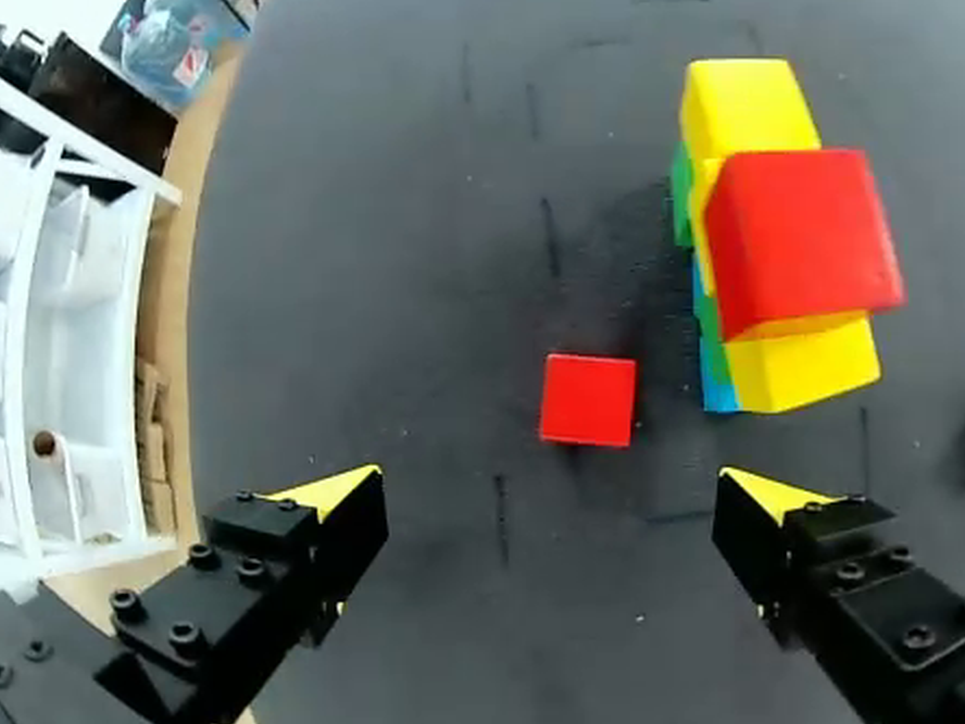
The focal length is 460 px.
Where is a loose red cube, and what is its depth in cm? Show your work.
Pixel: (590, 398)
Opposite edges: (542, 397), (633, 404)
Size in the image = √((633 - 542)² + (404 - 397)²) = 91 px
Physical size ≈ 3.1 cm
Distance from the camera = focal length × physical size / size in the image = 460 × 3.1 / 91 = 15.7 cm
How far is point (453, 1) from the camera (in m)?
0.235
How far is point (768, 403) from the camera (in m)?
0.093
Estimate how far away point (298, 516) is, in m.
0.069
